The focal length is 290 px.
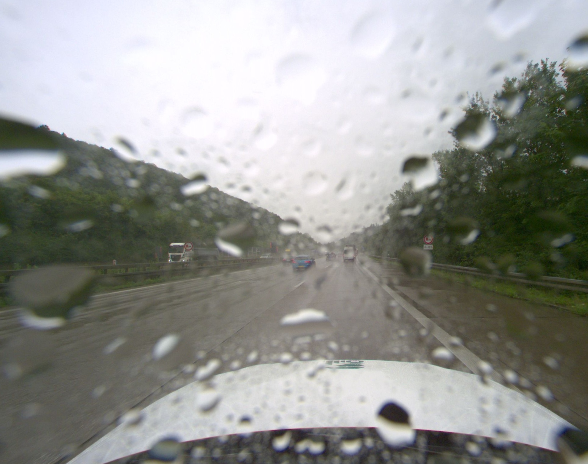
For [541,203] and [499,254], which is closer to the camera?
[541,203]

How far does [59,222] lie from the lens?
44.3 m

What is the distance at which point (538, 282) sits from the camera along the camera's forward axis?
8041 millimetres

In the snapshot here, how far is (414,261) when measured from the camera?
21762 mm

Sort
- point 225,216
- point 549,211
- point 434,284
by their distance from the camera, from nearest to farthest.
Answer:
point 549,211
point 434,284
point 225,216

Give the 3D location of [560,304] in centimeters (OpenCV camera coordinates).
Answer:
(686, 183, 653)

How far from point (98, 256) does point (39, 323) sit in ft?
146

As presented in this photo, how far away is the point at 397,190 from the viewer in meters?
46.5

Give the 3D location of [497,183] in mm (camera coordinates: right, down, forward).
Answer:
(12314, -2925, 16235)

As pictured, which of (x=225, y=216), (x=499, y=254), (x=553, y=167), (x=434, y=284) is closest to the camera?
(x=553, y=167)

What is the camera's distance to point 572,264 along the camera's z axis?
1169 cm

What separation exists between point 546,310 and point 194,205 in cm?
2349

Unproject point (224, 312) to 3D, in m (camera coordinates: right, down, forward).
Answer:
(-1.77, 2.12, 8.05)

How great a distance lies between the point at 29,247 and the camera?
3905cm

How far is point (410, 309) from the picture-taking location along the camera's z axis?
721 centimetres

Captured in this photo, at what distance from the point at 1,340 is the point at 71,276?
809 centimetres

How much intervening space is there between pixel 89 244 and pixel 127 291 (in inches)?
1486

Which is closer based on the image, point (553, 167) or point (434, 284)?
point (553, 167)

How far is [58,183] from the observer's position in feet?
169

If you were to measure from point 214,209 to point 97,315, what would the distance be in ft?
56.8

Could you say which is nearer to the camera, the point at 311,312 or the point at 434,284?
the point at 311,312

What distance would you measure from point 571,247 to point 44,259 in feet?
162

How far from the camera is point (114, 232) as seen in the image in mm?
53174
